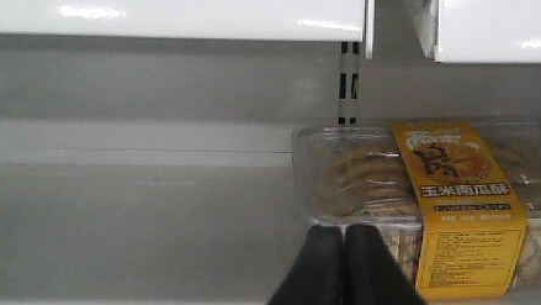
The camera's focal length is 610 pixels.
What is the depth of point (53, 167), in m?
0.638
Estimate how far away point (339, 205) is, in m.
0.440
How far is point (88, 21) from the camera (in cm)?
21.1
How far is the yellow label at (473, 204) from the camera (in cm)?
45.1
